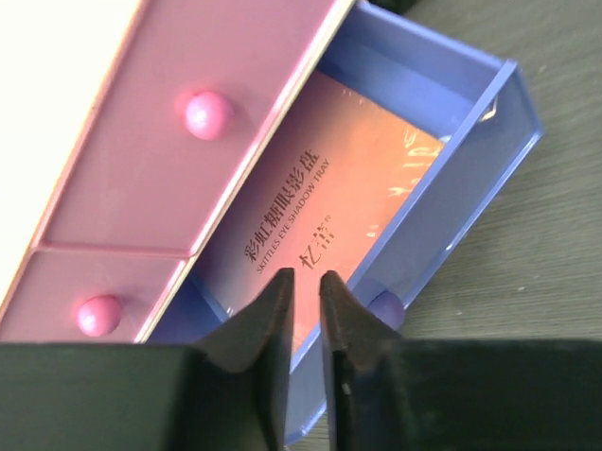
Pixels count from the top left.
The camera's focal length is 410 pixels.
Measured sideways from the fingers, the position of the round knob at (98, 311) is 99 millimetres to the left.
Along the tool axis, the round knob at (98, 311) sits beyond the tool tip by 12 millimetres.
